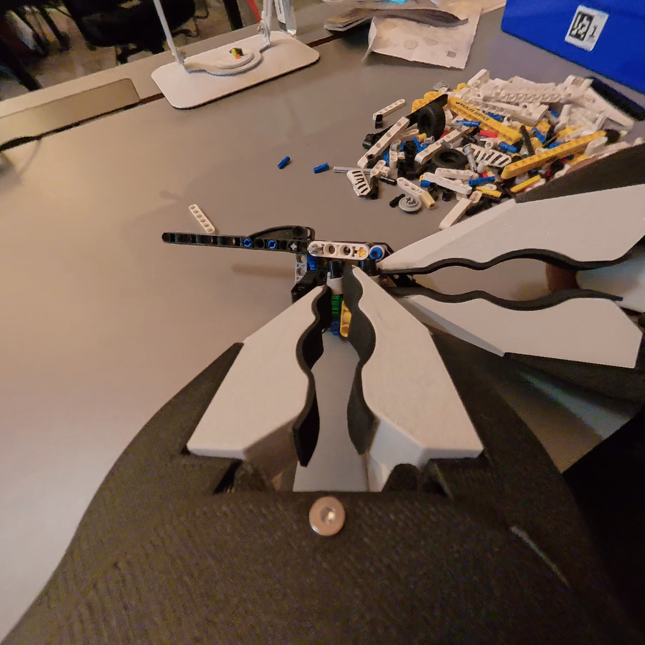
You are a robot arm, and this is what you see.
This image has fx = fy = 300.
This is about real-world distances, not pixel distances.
Say how far the point at (287, 129) is from the point at (565, 89). 11.3 in
Say how far the point at (147, 0) is from the point at (59, 91). 63.5 in
Say how far the point at (472, 4) is from the point at (471, 242). 23.9 in
Which has the lower depth value, the point at (472, 4) or the point at (565, 89)? The point at (565, 89)
How do the point at (62, 118) and the point at (147, 0) compare, which is closer to the camera? The point at (62, 118)
